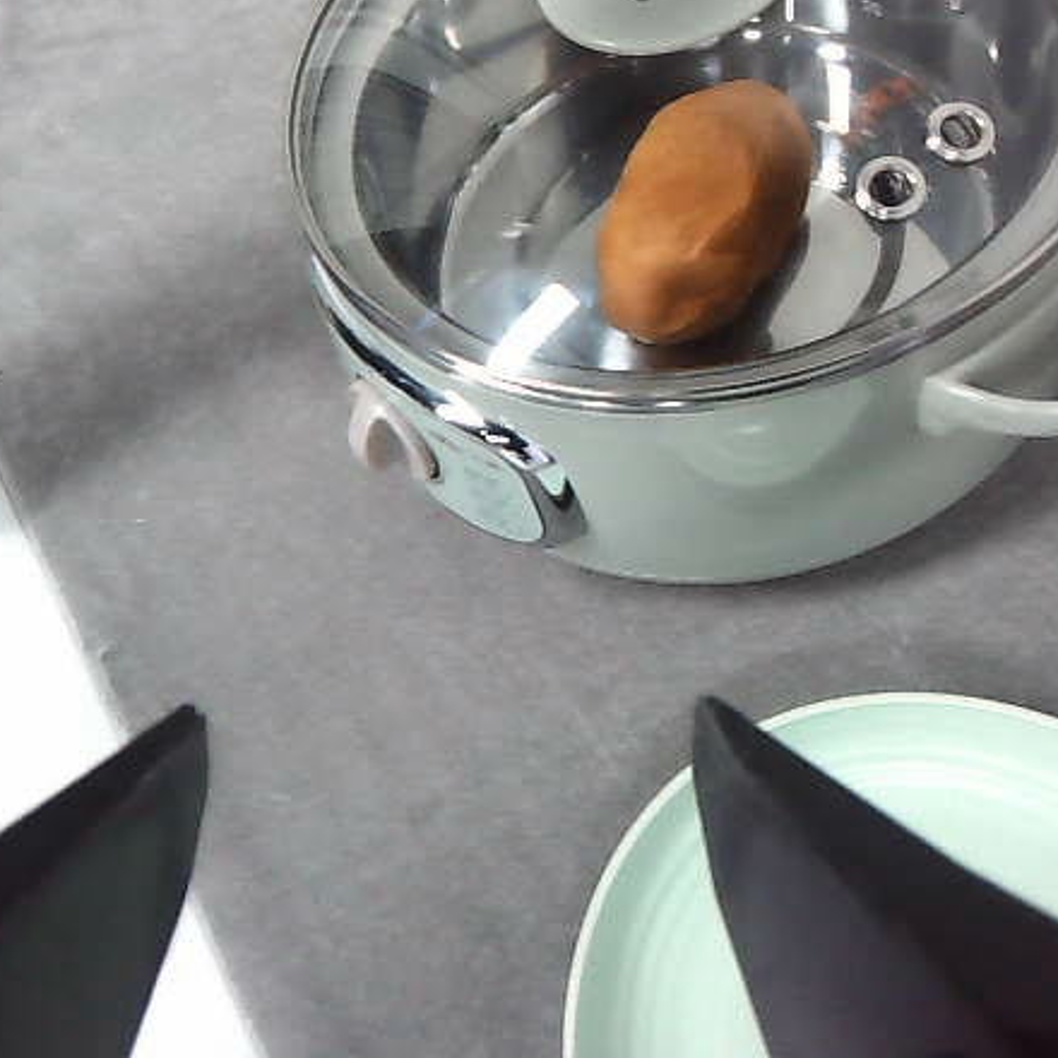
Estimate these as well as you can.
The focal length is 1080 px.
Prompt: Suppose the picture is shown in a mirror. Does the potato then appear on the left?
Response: yes

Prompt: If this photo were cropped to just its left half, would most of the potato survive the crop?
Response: no

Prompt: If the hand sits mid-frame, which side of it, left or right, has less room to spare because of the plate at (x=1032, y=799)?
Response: right

